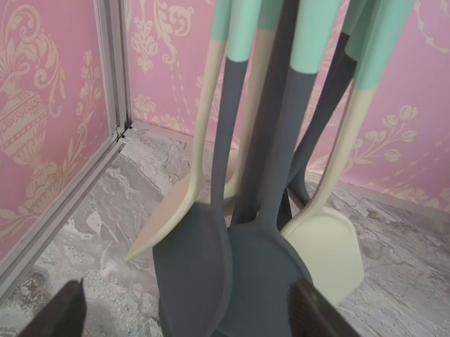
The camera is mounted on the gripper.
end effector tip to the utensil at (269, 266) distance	0.128m
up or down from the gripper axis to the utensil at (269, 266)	down
